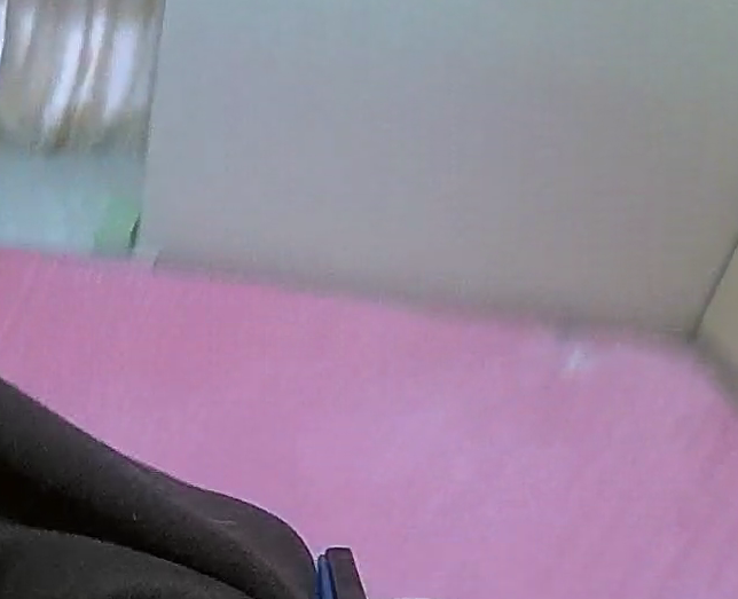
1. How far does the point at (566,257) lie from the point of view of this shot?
about 57.9 inches
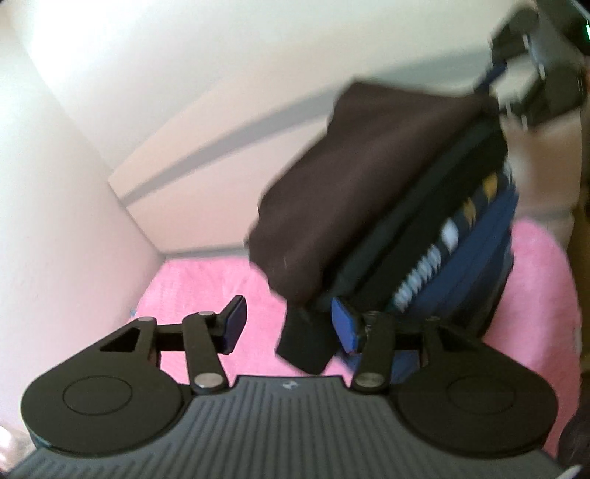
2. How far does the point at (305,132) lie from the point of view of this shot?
about 21.0 inches
